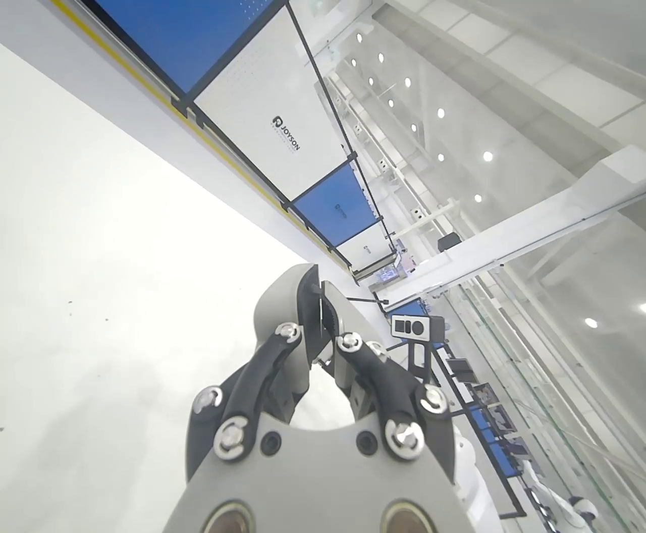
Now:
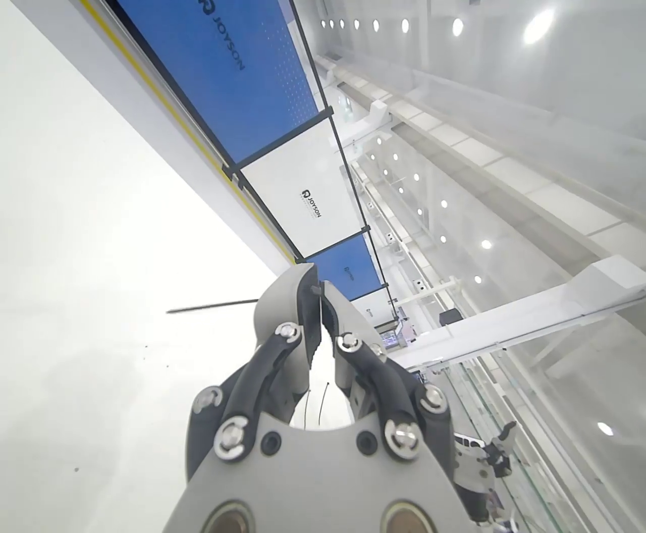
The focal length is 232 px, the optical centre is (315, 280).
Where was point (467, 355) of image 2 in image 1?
[466, 276]
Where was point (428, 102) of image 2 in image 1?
out of view
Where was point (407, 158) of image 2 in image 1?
[395, 57]
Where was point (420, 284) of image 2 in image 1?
[417, 213]
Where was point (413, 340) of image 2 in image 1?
[412, 270]
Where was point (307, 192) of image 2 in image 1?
[278, 119]
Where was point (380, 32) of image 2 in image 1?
out of view
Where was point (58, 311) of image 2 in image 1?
out of view
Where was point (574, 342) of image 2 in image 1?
[573, 250]
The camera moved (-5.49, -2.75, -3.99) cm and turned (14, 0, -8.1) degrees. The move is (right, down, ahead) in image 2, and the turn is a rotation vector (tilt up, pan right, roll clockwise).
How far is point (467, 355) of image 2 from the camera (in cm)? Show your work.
In image 1: (466, 276)
Lens distortion: small
With the camera's turn undone = (466, 276) rotated by (-14, 0, 8.1) degrees = (467, 356)
Parallax in y = 356 − 355 = 1 px, too small to triangulate
Depth ≈ 313.1 cm
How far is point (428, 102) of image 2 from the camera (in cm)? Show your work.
In image 1: out of view, so can't triangulate
Depth ≈ 425.2 cm
